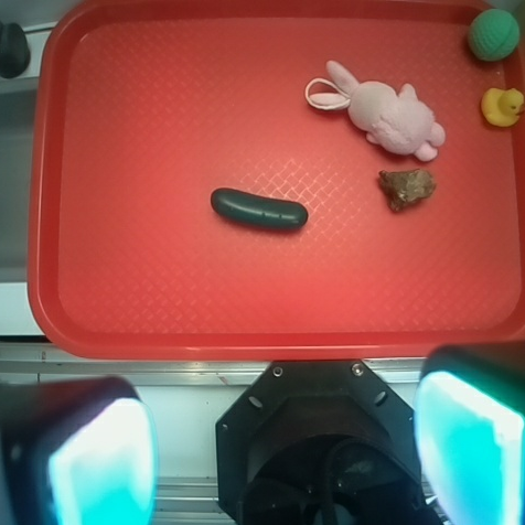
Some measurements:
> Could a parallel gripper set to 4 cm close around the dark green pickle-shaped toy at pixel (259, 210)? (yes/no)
Yes.
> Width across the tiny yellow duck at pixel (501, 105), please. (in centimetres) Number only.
3.2
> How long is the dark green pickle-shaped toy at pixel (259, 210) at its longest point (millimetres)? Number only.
73
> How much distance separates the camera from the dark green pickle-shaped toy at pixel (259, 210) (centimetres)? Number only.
27.1
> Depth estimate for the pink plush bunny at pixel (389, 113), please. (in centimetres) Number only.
26.7
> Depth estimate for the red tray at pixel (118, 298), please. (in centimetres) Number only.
28.5
